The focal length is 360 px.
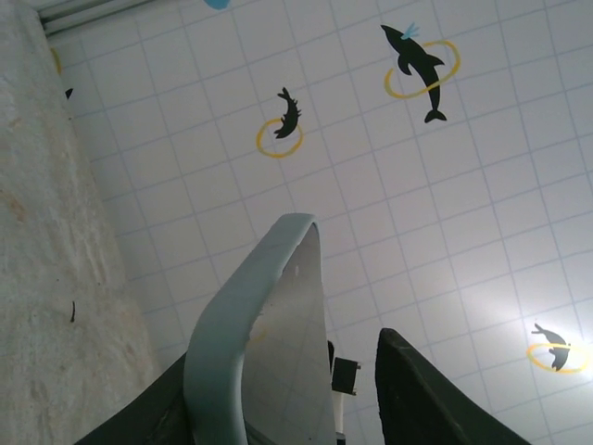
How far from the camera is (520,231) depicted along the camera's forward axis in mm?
639

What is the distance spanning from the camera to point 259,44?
1.996 feet

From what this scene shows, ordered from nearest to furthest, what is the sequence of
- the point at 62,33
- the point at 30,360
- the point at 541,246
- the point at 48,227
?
the point at 30,360
the point at 48,227
the point at 62,33
the point at 541,246

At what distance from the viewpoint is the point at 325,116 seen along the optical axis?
0.62 m

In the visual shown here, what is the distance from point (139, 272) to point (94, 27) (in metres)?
0.42

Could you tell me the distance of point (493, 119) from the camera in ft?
2.04

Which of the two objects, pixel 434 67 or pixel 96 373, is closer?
pixel 96 373

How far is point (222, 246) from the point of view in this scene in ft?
2.09

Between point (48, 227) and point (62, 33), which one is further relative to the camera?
point (62, 33)

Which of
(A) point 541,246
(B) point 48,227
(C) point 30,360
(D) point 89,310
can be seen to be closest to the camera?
(C) point 30,360

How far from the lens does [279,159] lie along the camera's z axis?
625 millimetres

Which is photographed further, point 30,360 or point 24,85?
point 24,85

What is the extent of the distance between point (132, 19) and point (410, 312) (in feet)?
2.28

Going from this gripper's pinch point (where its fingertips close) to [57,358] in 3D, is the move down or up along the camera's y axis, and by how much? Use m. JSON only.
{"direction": "down", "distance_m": 0.106}

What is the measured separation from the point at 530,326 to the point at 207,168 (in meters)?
0.65

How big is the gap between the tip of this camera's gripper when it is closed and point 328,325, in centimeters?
57.8

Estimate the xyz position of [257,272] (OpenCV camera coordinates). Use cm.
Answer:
(-1.0, 1.2, 9.1)

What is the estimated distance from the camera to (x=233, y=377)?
7.0cm

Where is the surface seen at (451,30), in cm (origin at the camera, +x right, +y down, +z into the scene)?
(26.4, -32.8, 60.8)

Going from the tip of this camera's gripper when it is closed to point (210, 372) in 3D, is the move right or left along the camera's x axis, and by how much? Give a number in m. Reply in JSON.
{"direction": "left", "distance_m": 0.018}

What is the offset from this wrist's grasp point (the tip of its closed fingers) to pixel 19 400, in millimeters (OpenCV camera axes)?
(-245, 123, 222)

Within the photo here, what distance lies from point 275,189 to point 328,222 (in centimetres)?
10.8

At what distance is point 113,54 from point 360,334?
0.65 meters

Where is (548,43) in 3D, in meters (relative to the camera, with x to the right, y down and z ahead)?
(0.430, -0.308, 0.611)

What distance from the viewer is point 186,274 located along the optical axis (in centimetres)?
63.9

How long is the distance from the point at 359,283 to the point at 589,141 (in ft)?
1.54

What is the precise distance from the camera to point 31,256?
0.38 metres
